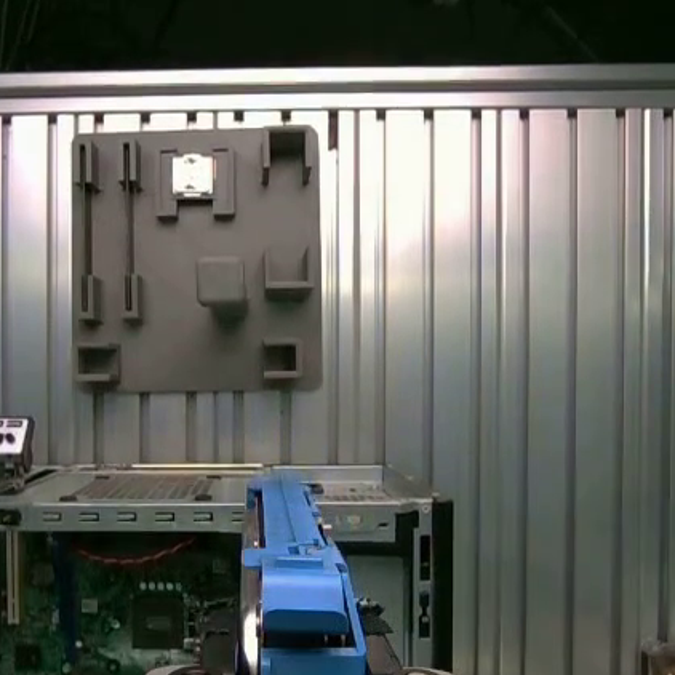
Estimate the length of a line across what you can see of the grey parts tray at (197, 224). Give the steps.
Actual size ≈ 21.5 cm
Edges: (194, 131), (199, 390)
Size in the image = √((199 - 194)² + (390 - 131)²) = 259 px
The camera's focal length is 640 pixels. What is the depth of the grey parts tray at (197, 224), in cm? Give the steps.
Depth = focal length · actual size / size in the image = 640 · 21.5 / 259 = 53.1 cm
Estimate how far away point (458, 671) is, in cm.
53.2
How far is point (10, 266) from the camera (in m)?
0.54
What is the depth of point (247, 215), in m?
0.53
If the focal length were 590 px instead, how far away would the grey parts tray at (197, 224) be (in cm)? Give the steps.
Depth = focal length · actual size / size in the image = 590 · 21.5 / 259 = 49.0 cm
